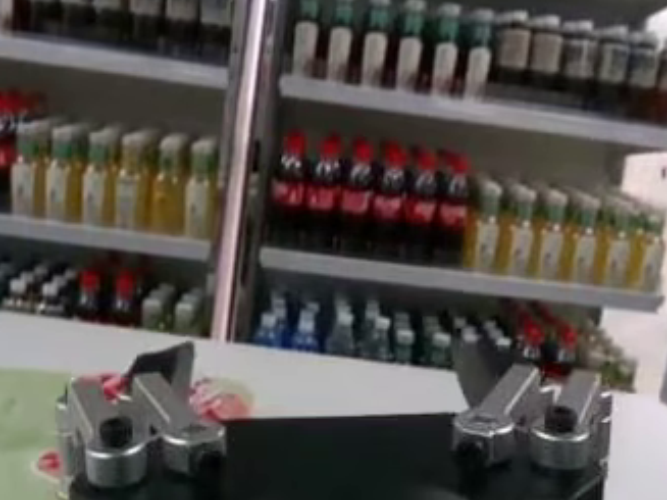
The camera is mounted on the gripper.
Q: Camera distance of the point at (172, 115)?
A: 1.66 metres
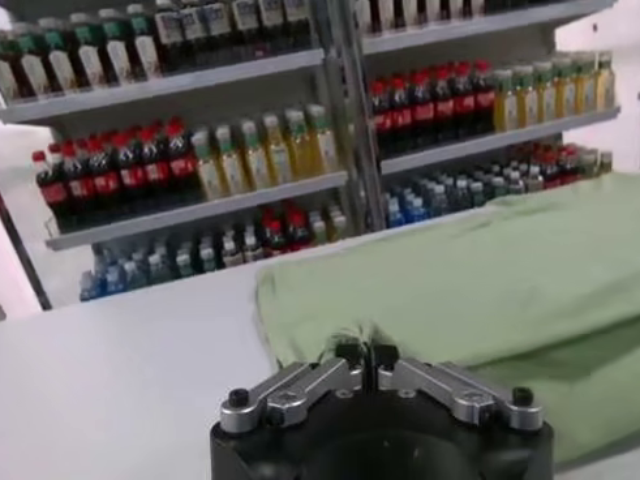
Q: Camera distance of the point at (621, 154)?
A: 2.05 metres
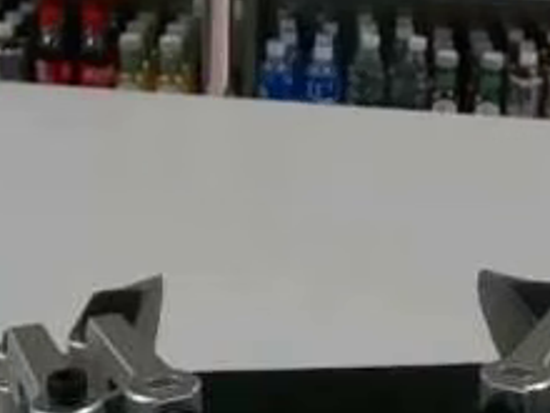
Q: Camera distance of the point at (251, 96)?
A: 1.42 metres
